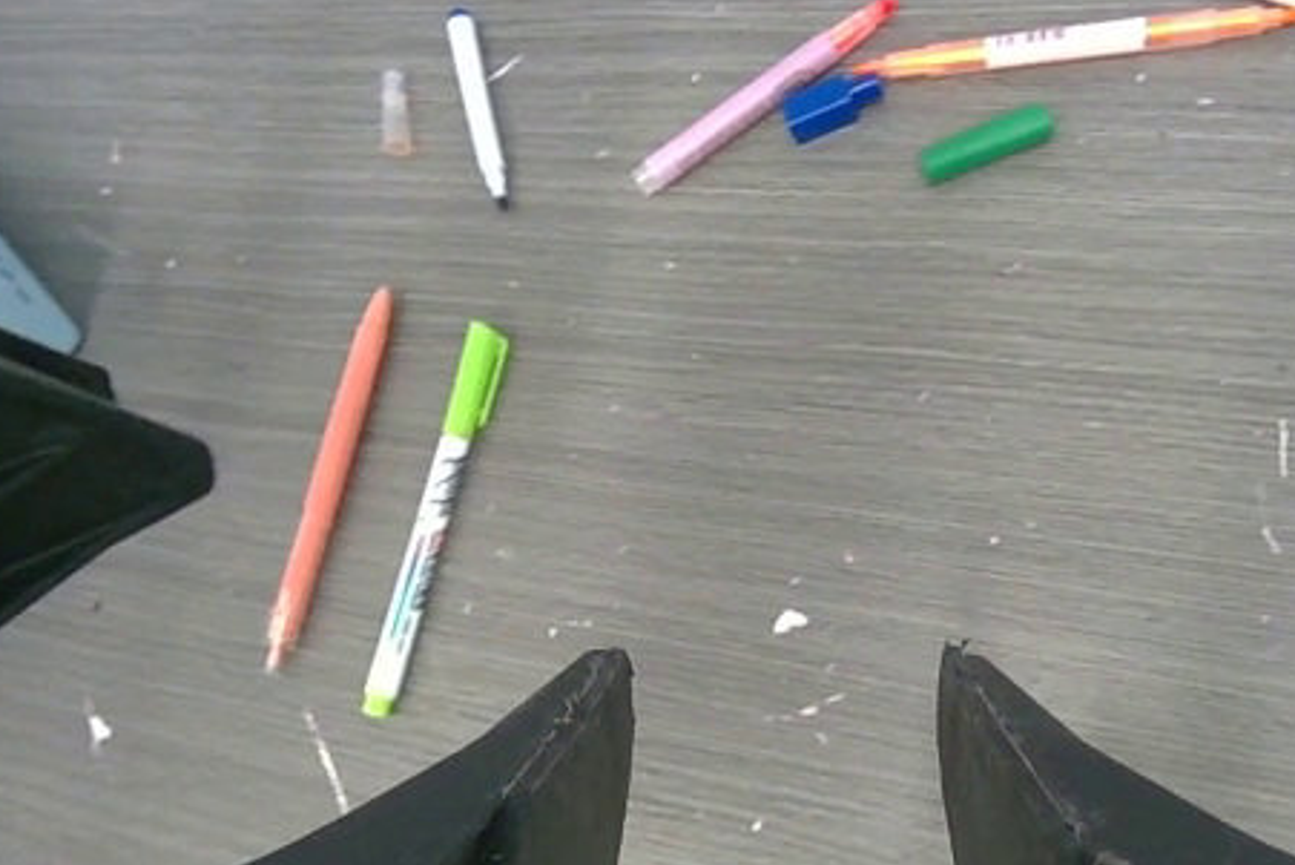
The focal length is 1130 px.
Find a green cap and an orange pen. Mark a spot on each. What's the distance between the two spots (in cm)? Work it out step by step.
Green cap: at (483, 349), depth ≈ 39.3 cm
Orange pen: at (337, 449), depth ≈ 40.6 cm
Gap in the image plane ≈ 6.6 cm
Depth gap = 40.6 - 39.3 = 1.3 cm
Total distance = sqrt(gap in the image plane^2 + depth gap^2) = sqrt(6.6^2 + 1.3^2) = 6.7 cm
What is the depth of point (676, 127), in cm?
39.7
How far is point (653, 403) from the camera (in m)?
0.380
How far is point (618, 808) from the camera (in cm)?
13.8
